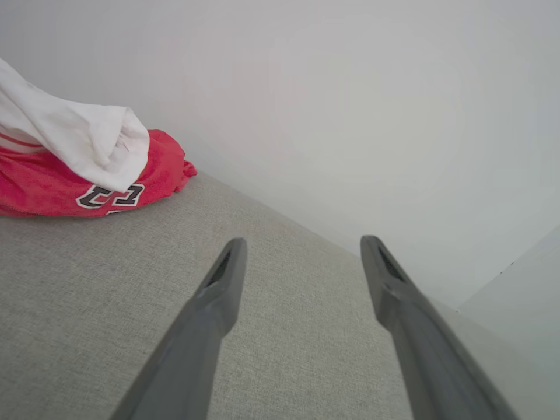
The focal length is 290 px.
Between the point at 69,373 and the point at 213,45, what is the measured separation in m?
0.455

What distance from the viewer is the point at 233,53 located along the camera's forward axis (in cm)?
46.0

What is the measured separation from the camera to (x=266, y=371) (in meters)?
0.226

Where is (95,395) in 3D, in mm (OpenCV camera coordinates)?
(-110, 110, 177)

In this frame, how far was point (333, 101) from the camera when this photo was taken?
1.598 ft

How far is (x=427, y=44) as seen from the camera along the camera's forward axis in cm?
43.4

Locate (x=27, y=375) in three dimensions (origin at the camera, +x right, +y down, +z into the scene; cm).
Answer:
(-14.5, 9.6, 17.1)

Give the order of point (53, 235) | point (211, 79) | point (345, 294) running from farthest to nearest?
point (211, 79) → point (345, 294) → point (53, 235)

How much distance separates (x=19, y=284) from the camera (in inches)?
8.07

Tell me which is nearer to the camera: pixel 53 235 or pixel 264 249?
pixel 53 235

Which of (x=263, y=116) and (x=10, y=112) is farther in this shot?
(x=263, y=116)

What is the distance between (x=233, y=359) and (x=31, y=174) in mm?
199

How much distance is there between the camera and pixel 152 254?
26.6cm

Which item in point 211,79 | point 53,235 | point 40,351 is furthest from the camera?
point 211,79

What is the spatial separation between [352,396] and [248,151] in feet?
1.382

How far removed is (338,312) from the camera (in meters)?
0.305

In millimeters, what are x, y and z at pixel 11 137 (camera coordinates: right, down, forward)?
(-184, -50, 203)

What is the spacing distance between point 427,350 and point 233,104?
50.3 centimetres

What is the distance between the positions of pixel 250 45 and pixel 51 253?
1.286 ft

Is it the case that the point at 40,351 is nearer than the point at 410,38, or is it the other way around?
the point at 40,351

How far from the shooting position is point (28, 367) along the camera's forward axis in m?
0.174

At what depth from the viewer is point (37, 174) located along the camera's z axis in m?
0.216

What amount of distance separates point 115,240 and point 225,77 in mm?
334
